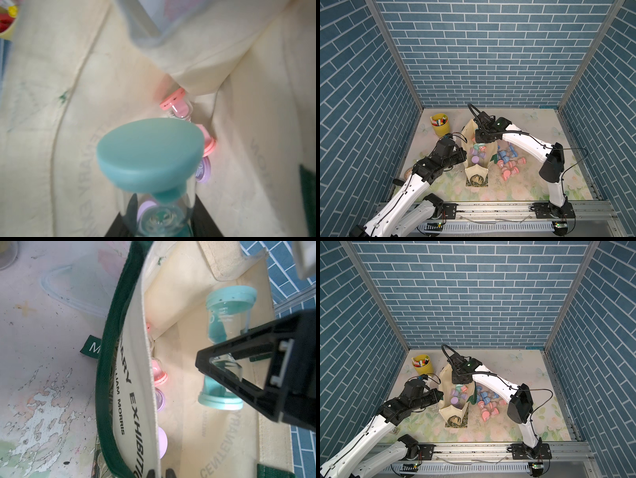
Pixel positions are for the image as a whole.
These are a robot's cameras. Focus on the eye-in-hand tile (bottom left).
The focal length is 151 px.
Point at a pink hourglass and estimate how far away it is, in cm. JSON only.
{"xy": [159, 374], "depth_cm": 27.5}
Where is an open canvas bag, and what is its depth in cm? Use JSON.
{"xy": [195, 299], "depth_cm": 18.7}
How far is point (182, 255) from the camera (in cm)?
14.7
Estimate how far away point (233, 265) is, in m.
0.150
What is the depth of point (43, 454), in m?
0.216
